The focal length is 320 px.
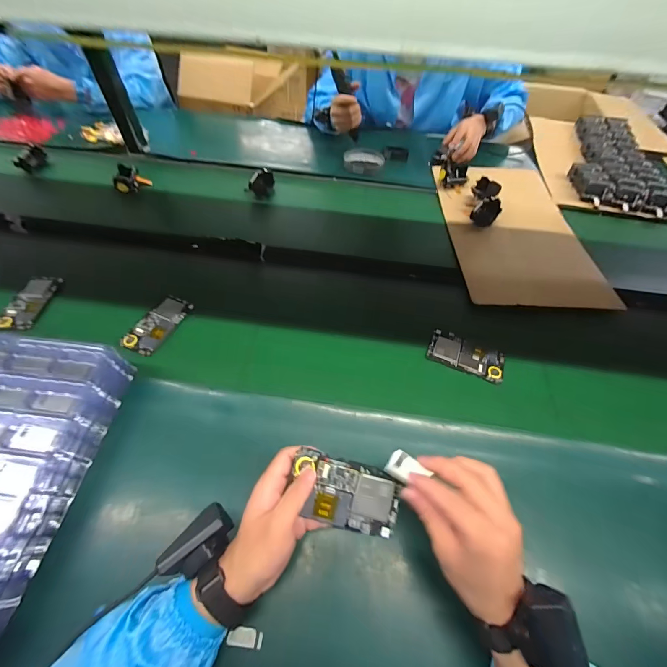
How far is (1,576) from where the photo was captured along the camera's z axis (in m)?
0.33

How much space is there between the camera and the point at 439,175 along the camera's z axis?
856mm

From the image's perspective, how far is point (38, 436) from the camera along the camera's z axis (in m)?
0.39

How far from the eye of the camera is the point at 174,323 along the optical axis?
0.57 metres

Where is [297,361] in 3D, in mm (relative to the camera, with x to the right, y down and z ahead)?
(-76, 60, 677)

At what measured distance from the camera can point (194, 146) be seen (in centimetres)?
117.5

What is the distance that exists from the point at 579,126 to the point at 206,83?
128.7 centimetres

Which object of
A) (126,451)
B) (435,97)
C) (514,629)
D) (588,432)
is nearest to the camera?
(514,629)

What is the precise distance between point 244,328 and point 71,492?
0.34 meters

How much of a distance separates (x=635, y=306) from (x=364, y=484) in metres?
1.13

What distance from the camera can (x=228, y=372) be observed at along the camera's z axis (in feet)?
1.98

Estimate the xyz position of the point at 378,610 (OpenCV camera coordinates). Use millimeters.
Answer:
(51, 317, 368)

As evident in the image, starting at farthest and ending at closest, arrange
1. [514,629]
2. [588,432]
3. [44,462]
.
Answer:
1. [588,432]
2. [44,462]
3. [514,629]

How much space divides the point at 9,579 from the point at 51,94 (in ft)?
4.20

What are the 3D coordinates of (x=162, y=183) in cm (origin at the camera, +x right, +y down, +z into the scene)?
(-44.9, -39.5, 84.5)

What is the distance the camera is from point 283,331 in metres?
0.66

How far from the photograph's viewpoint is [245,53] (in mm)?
1101

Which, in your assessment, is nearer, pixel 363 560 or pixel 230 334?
pixel 363 560

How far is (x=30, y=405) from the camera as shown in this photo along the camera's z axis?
40.8 cm

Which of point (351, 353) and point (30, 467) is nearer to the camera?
point (30, 467)

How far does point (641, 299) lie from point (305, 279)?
3.414ft

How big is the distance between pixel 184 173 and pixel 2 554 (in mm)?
839

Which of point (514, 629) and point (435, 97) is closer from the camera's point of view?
point (514, 629)
